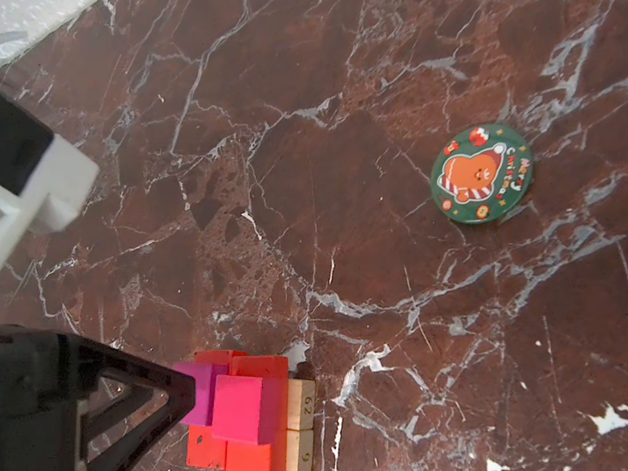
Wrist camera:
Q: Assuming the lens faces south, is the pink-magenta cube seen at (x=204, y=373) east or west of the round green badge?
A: East
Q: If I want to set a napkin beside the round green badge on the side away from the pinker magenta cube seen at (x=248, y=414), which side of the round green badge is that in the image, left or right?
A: Right
